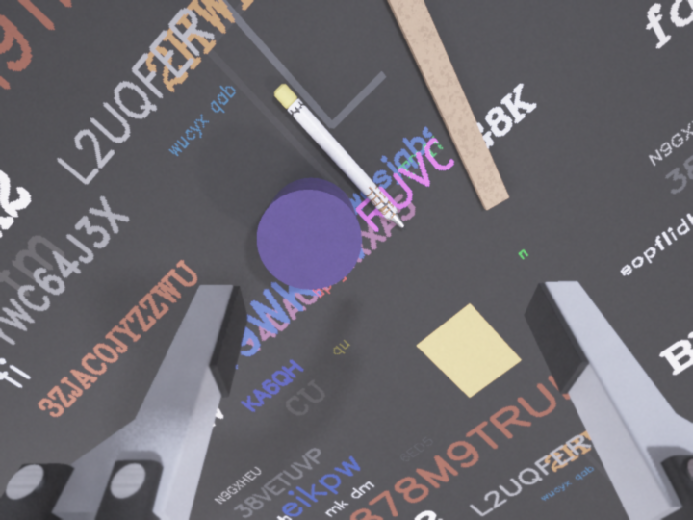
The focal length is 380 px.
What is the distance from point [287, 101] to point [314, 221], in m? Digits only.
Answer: 0.06
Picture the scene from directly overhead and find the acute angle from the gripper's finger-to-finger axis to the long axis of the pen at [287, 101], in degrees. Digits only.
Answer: 48
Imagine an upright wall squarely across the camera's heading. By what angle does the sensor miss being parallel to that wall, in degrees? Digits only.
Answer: 69
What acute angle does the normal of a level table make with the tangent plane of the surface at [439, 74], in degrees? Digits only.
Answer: 90
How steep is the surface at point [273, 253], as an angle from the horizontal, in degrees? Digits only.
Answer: 0
